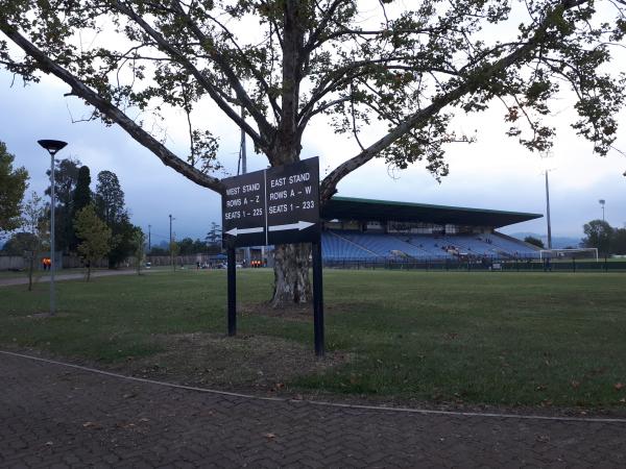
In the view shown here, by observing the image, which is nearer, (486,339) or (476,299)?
(486,339)

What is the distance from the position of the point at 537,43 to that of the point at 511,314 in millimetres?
6180

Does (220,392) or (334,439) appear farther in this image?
(220,392)

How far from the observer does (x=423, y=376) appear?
6516 millimetres

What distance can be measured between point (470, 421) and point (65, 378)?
5155 millimetres

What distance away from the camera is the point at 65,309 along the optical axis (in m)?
15.6

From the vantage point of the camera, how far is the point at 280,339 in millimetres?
8969

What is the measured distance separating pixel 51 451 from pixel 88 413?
3.44 ft

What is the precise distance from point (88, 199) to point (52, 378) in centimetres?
6833

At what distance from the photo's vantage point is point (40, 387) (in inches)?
264

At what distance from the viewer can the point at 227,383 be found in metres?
6.58

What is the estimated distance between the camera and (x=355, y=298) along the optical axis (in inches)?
690

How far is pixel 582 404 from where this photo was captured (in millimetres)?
5496

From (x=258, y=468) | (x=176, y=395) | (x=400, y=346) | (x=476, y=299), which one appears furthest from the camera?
(x=476, y=299)

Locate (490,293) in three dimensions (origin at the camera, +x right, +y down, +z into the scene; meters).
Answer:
(6.55, 2.17, 19.83)

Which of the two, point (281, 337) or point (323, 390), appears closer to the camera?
point (323, 390)

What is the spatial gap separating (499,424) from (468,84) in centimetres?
814

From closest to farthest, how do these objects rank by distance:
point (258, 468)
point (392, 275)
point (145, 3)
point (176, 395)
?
point (258, 468) → point (176, 395) → point (145, 3) → point (392, 275)

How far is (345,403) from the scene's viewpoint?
5645 millimetres

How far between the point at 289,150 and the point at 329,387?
25.0 feet

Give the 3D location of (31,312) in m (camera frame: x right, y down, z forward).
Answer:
(-7.85, 2.17, 15.04)

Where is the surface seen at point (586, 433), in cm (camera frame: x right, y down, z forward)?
(238, 173, 468)

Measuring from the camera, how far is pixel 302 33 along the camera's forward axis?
1262 cm
